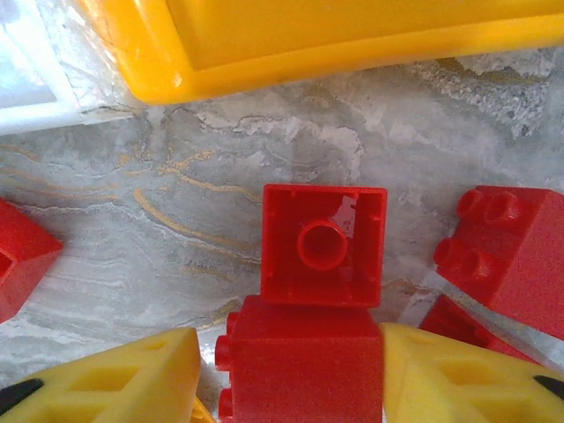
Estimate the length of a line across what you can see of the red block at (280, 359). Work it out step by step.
Actual size ≈ 4.3 cm
Edge pixels: (216, 359), (382, 359)
Apparent size = 382 − 216 = 166 px
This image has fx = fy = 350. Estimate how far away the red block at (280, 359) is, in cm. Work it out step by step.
Depth = focal length × actual size / apparent size = 350 × 4.3 / 166 = 9.1 cm
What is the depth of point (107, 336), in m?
0.12
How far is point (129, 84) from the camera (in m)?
0.07
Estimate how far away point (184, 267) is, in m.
0.12
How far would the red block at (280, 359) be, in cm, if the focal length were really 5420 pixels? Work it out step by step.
Depth = focal length × actual size / apparent size = 5420 × 4.3 / 166 = 140.4 cm
